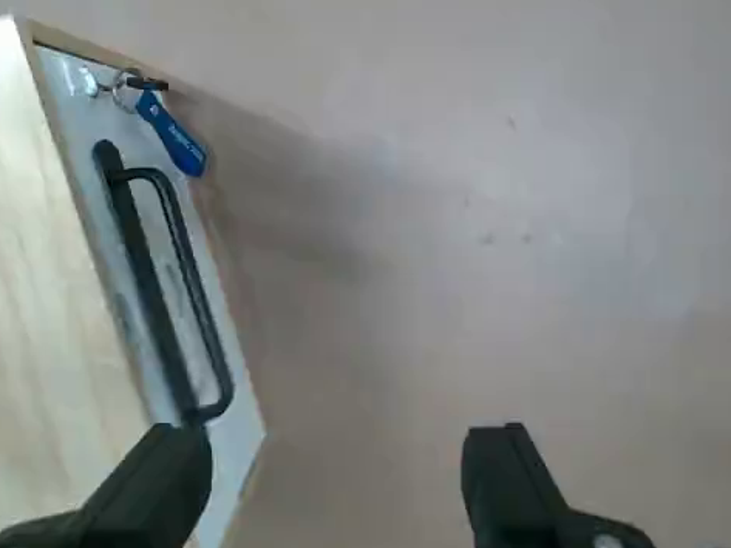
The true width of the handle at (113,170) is 4 cm.
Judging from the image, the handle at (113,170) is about 17 cm long.
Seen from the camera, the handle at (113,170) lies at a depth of 36 cm.
